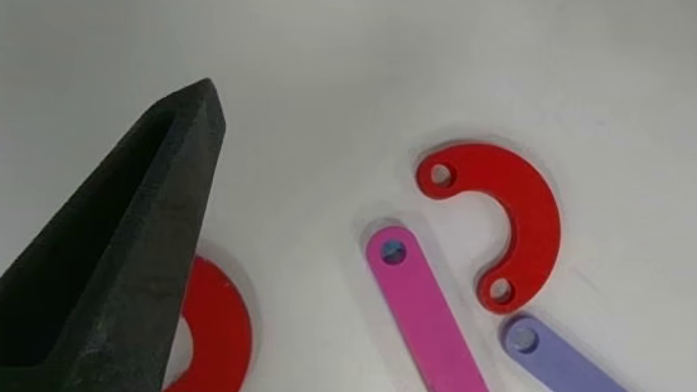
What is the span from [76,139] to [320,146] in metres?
0.088

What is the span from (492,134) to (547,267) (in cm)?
5.7

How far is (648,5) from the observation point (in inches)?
12.69

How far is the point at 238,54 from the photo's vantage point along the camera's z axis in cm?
31.6

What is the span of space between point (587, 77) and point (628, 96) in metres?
0.019

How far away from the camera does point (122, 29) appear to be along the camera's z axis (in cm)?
31.5

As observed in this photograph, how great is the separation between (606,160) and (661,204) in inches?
1.17

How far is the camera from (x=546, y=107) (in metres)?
0.320

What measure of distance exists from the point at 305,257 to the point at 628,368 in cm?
13.7

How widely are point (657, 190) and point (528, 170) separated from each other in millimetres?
57

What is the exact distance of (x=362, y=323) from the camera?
0.317m

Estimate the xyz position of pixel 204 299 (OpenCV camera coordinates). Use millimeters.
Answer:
(-50, 37, 308)

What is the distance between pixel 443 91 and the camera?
31.9cm

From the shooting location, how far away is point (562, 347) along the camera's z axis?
12.42 inches

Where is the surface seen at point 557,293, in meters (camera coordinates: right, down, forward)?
(0.084, 0.039, 0.320)

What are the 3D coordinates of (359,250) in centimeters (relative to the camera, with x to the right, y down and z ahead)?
(0.6, 2.0, 31.7)

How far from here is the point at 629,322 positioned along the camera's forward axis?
12.64 inches

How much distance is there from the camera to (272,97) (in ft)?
1.038
